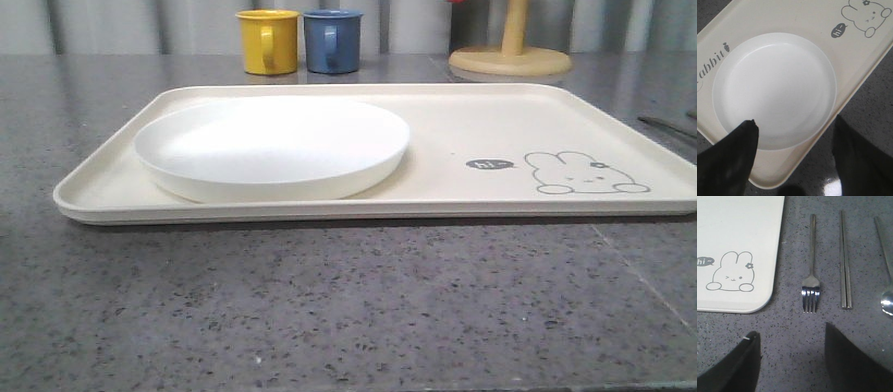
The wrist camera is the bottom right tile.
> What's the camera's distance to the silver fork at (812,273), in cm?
28.9 centimeters
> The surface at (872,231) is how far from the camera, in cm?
33.0 centimeters
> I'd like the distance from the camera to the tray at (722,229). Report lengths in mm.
335 millimeters
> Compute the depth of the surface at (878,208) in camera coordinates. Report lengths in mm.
357 millimeters
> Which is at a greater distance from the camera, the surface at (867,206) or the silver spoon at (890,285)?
the surface at (867,206)
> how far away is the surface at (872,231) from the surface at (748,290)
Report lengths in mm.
219 millimeters
